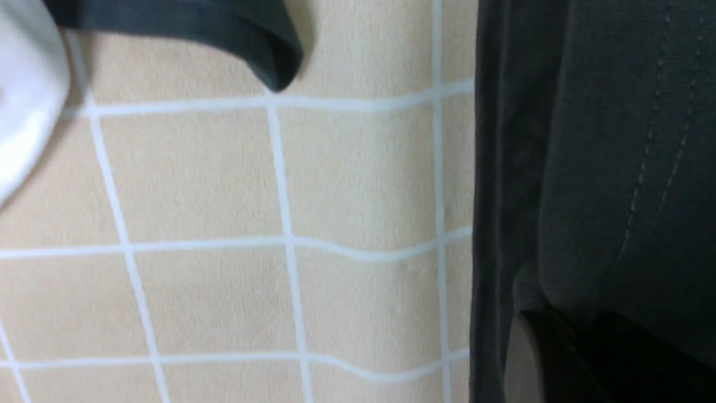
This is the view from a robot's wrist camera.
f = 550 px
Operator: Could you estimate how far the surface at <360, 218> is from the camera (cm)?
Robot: approx. 14.2 cm
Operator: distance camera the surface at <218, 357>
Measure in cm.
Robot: approx. 16.9 cm
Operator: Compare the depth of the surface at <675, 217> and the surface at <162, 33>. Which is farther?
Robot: the surface at <162, 33>
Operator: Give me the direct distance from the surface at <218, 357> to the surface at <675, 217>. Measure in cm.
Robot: approx. 12.8 cm
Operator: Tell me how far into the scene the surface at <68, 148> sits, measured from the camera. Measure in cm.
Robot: approx. 14.5 cm
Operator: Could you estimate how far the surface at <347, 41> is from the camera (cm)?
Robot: approx. 12.7 cm
